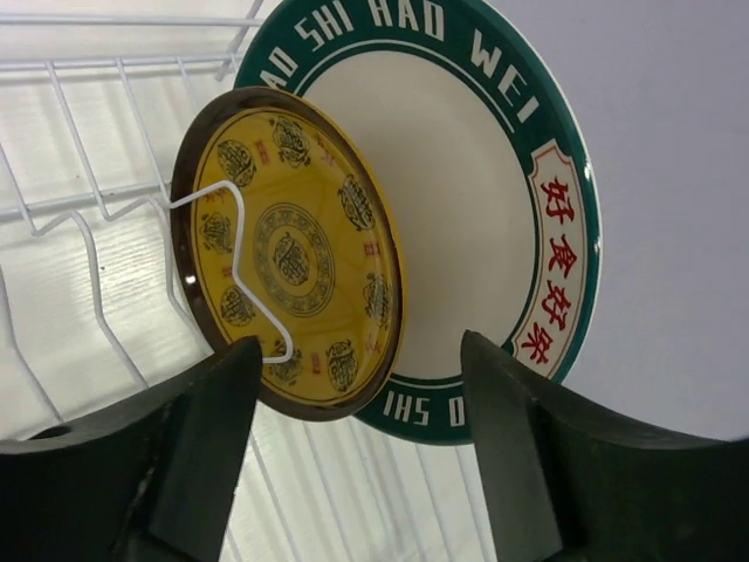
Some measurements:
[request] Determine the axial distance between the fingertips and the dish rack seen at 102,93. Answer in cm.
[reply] Looks like 15.5 centimetres.
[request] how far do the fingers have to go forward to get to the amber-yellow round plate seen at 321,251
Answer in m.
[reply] About 0.062 metres.
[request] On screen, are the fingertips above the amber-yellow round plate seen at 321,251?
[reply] No.
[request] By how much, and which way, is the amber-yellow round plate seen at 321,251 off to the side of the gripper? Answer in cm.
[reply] It's 1.9 centimetres left.
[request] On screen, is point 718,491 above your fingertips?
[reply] No.
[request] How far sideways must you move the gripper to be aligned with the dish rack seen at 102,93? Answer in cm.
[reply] Looks like 14.1 centimetres left.
